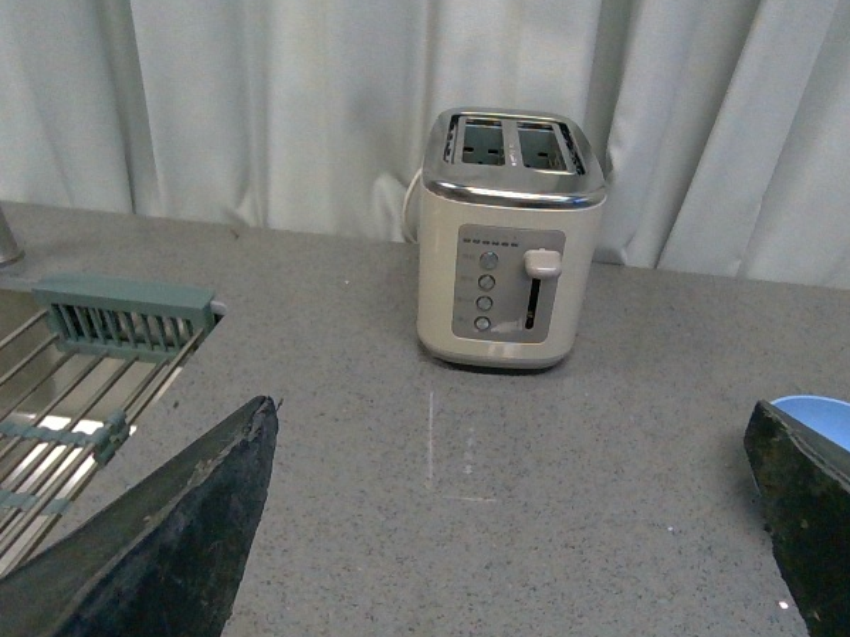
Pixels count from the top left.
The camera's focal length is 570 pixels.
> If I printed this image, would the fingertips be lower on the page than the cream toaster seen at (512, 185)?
Yes.
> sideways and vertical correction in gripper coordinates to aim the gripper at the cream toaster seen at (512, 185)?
Right: 3.6 cm, down: 6.6 cm.
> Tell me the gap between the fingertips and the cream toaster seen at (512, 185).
35.7 cm.
